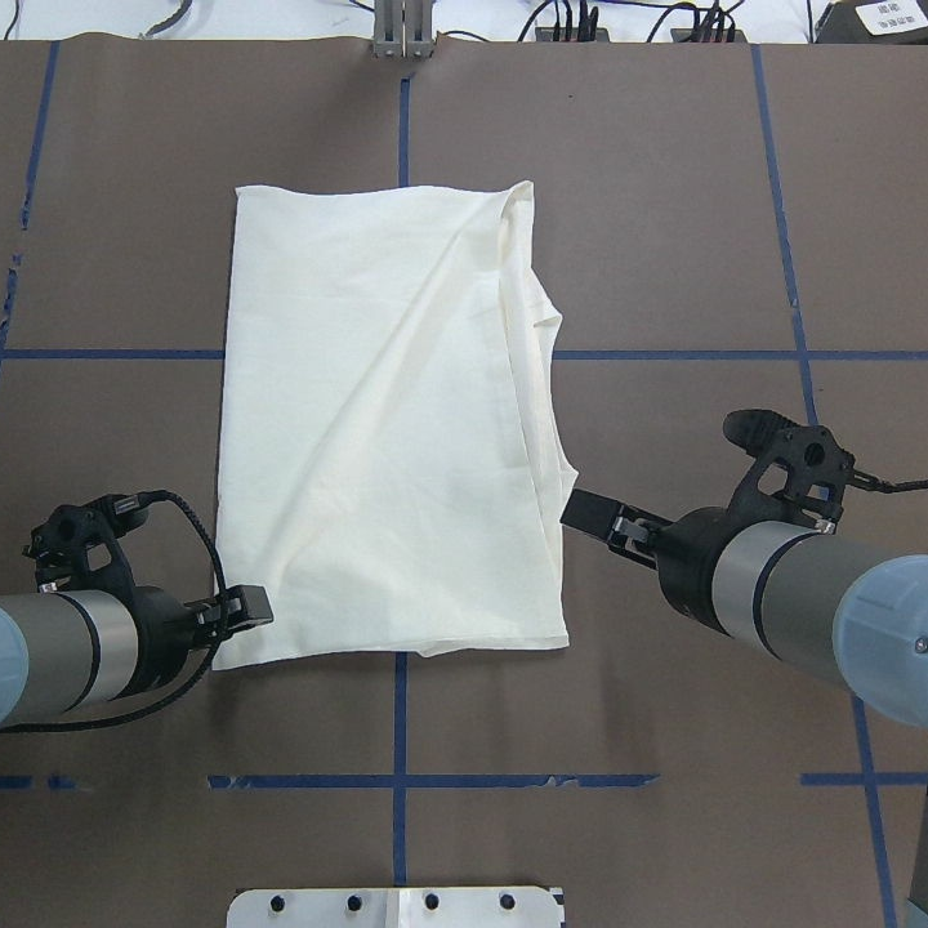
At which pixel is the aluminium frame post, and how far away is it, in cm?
(401, 29), 99.1 cm
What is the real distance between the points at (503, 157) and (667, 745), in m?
0.624
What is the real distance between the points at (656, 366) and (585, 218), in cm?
18.6
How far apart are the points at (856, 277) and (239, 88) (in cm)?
70.3
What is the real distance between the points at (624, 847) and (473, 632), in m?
0.212
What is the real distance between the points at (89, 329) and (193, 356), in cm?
11.1
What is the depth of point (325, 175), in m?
0.976
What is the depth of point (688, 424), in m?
0.875
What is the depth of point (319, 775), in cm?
76.1
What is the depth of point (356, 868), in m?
0.735
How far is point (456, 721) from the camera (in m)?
0.773
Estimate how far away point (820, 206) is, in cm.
97.1
